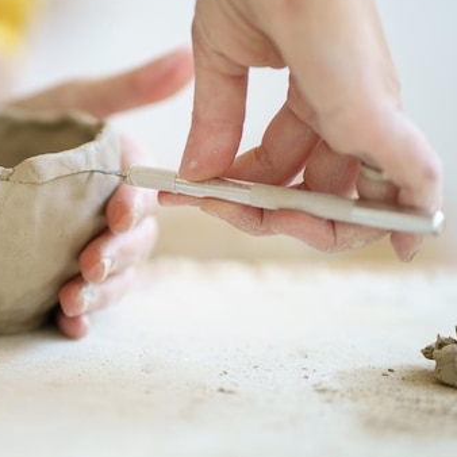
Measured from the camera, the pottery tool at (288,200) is 18.7 inches away.
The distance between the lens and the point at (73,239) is 19.8 inches.
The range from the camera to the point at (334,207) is 18.3 inches.
